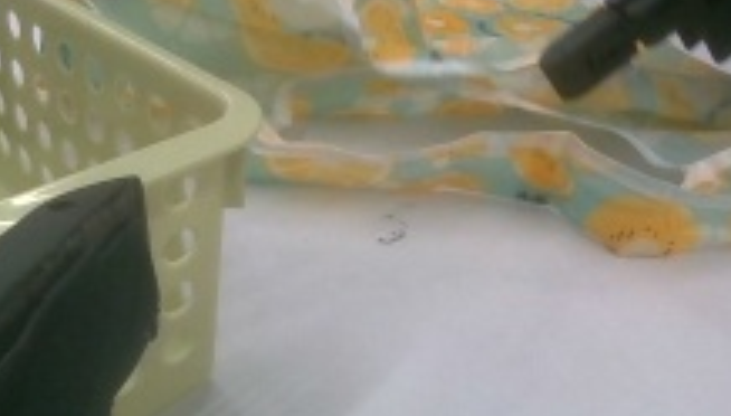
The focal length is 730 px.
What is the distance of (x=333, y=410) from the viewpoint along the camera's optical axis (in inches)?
7.99

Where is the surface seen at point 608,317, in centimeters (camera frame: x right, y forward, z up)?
(8.2, 24.4, -3.7)

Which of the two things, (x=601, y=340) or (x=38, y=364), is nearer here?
(x=38, y=364)

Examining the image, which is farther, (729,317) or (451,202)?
(451,202)

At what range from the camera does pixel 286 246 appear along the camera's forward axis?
0.26 m

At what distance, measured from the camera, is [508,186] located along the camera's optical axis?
0.965 feet

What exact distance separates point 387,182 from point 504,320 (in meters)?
0.08

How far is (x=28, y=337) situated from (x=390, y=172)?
229 mm

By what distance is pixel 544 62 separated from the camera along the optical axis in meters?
0.32

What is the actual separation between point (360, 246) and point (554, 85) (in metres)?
0.12

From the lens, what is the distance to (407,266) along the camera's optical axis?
0.26 metres

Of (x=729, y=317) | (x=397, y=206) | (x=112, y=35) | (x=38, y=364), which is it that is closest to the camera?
(x=38, y=364)

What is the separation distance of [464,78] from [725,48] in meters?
0.12

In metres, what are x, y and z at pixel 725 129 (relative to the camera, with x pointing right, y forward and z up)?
(0.176, 0.344, 0.038)

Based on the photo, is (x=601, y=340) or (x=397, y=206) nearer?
(x=601, y=340)

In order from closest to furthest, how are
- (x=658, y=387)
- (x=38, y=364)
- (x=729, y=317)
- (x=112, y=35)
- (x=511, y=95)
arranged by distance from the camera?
(x=38, y=364)
(x=112, y=35)
(x=658, y=387)
(x=729, y=317)
(x=511, y=95)

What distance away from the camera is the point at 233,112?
16.0 cm

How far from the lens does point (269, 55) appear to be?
12.04 inches

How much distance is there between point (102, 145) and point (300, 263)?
0.08m

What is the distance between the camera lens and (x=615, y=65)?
307mm

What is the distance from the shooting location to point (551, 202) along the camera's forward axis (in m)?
0.29

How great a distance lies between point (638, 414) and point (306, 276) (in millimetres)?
112

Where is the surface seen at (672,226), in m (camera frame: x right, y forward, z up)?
(0.119, 0.277, -0.007)
